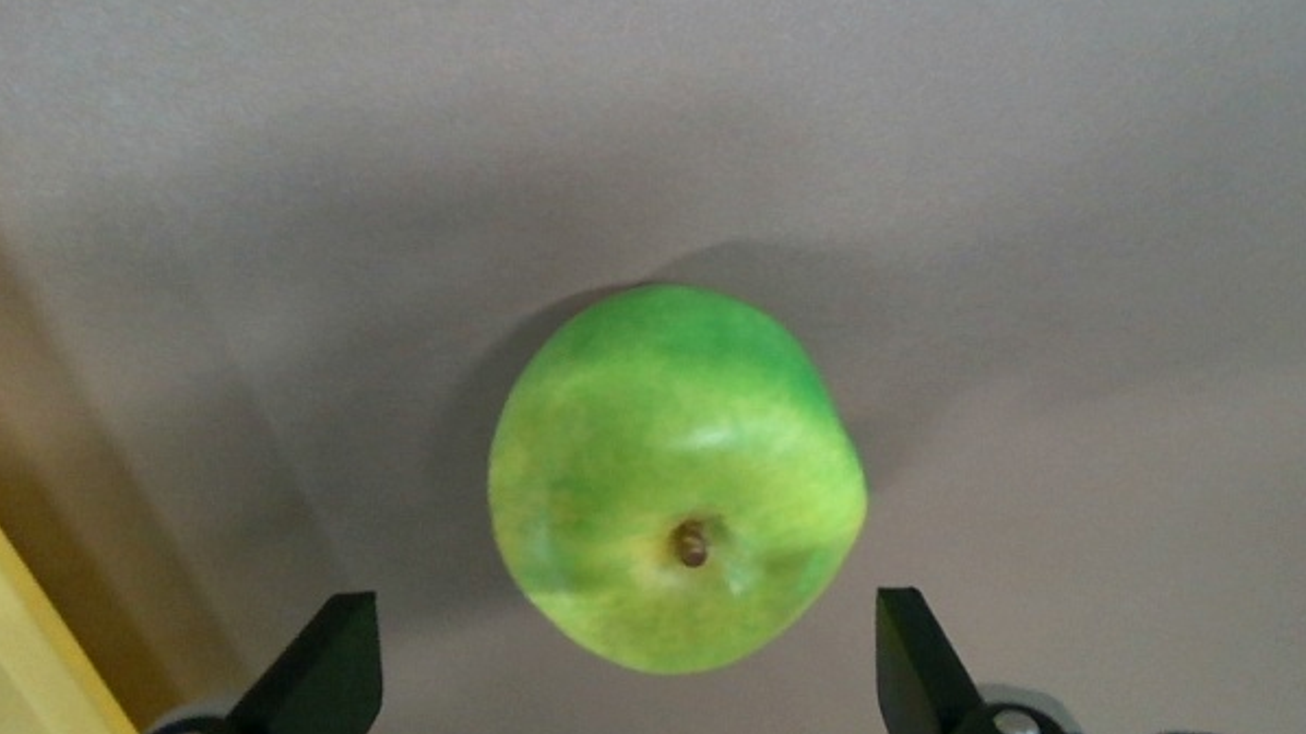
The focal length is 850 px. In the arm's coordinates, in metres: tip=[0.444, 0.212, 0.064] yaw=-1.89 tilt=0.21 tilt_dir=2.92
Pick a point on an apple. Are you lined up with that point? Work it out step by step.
Apple: pixel (682, 496)
Where the gripper would land: (628, 603)
Offset right in the picture ≈ 0.011 m
Offset up in the picture ≈ 0.024 m
Picture right, in the arm's axes = (cos(yaw), sin(yaw)) = (cos(-1.89), sin(-1.89)) = (-0.314, -0.949)
Picture up, in the arm's axes = (-sin(yaw), cos(yaw)) = (0.949, -0.314)
Move = offset right × picture right + offset up × picture up = 0.011 × (-0.314, -0.949) + 0.024 × (0.949, -0.314) = (0.019, -0.018) m
Goal = tip + move = (0.444, 0.212) + (0.019, -0.018) = (0.463, 0.194) m
Length of the move = √(0.019² + (-0.018)²) = 0.026 m
Lined up (within 0.02 m)? 0.026 ≥ 0.02, so no
